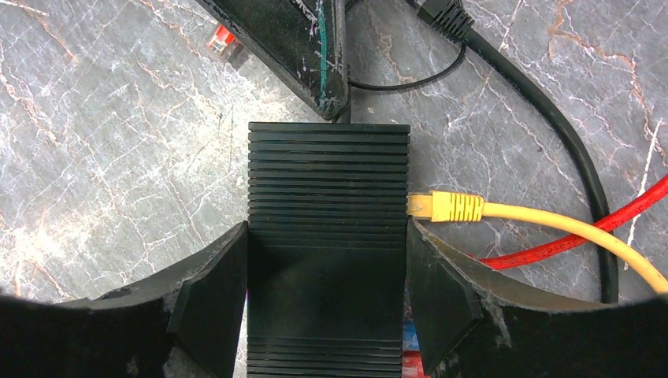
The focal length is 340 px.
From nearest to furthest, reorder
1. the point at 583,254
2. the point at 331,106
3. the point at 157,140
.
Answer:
the point at 331,106 → the point at 583,254 → the point at 157,140

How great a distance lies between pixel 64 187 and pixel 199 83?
9.5 cm

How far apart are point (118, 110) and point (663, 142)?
0.27 metres

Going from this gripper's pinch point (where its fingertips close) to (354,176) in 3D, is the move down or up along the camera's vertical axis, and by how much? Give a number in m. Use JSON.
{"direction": "up", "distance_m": 0.022}

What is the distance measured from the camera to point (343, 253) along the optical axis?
0.14m

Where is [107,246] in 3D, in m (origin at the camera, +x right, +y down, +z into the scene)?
(-0.121, 0.030, 0.182)

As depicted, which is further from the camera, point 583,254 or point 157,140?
point 157,140

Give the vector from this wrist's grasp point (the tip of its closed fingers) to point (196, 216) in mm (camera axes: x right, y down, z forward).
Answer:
(-69, -3, 27)

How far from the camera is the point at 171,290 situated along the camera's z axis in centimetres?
7.6

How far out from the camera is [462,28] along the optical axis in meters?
0.15

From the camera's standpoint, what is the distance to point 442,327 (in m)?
0.10

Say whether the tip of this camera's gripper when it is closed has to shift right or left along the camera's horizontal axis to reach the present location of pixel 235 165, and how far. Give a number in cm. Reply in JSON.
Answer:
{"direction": "left", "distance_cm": 4.8}

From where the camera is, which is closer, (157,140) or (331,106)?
(331,106)

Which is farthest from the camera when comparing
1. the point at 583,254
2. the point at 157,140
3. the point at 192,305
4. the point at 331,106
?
the point at 157,140

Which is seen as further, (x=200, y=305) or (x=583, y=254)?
(x=583, y=254)

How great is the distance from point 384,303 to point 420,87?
10.1 centimetres

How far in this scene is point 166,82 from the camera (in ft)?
0.58

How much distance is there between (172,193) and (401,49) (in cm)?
13.6

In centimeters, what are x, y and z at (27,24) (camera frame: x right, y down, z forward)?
(-16.5, -9.0, 18.4)

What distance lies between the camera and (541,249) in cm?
15.4

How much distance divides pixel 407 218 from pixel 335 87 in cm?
6.2

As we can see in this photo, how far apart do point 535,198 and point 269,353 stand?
5.45 inches

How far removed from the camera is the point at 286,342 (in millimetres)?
142

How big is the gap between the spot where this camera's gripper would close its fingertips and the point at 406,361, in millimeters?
79

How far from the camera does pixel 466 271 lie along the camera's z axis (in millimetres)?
91

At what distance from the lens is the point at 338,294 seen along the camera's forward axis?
0.14 metres

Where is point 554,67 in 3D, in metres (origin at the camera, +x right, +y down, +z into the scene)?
(0.103, -0.057, 0.156)
